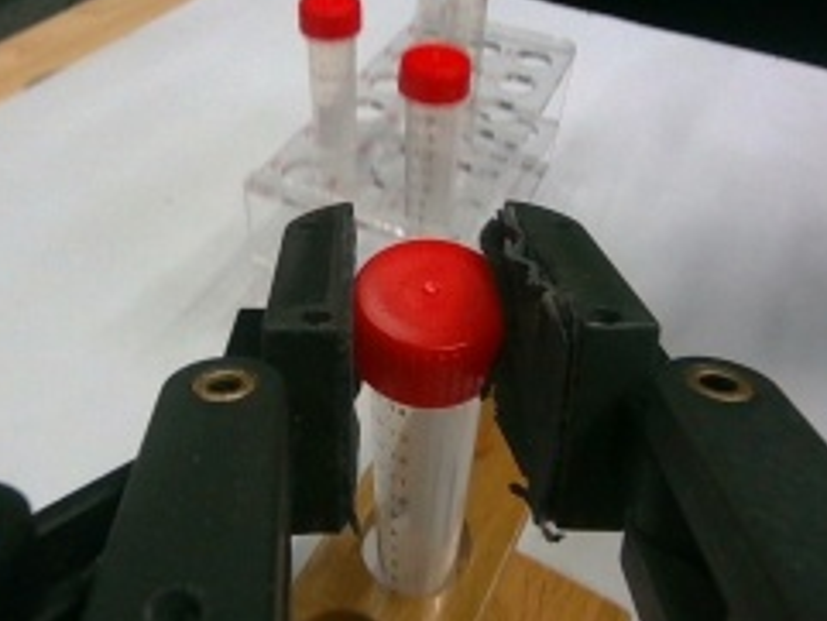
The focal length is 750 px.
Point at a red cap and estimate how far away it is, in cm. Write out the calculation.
Location: (434, 70)
Opposite edges: (399, 73), (468, 73)
Size in pixels = 468 - 399 = 69 px
Physical size: about 2.0 cm
Distance from the camera = focal length * physical size / size in pixels = 750 * 2.0 / 69 = 21.7 cm
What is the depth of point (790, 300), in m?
0.32
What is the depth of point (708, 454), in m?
0.05
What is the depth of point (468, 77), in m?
0.22
